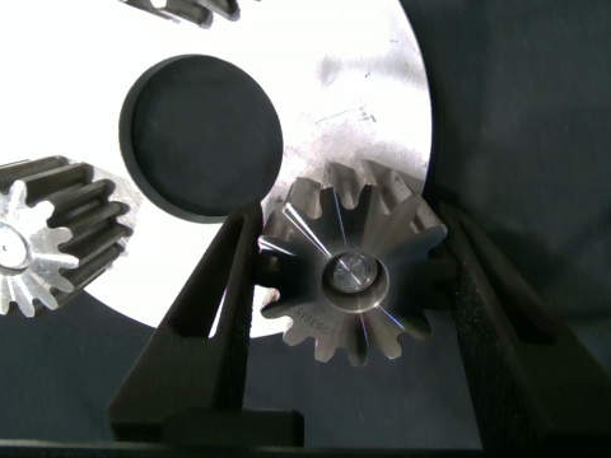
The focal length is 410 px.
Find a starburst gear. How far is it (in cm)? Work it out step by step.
Location: (31, 230)
Opposite edges: (14, 164), (41, 307)
Apparent size = √((41 - 14)² + (307 - 164)²) = 146 px
Real size ≈ 4.0 cm
Distance = focal length · real size / apparent size = 410 · 4.0 / 146 = 11.2 cm
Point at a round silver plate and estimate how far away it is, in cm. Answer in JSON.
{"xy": [329, 52], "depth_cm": 11.2}
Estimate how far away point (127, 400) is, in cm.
6.6
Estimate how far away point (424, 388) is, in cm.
15.9
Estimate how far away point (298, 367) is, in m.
0.159
